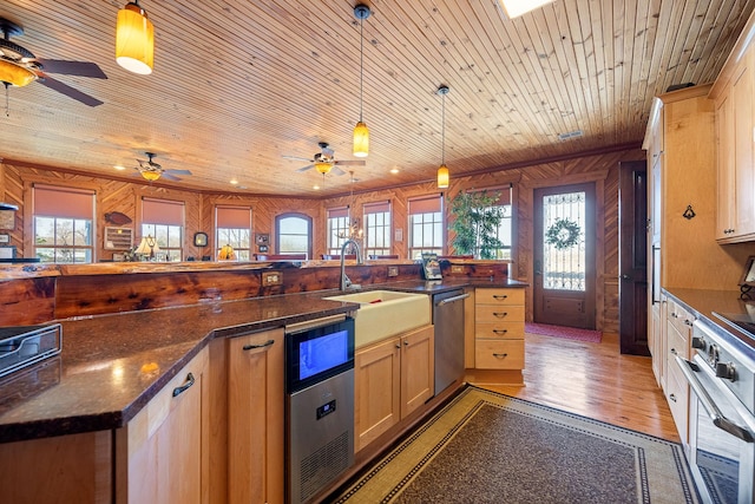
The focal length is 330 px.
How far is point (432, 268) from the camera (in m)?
3.329
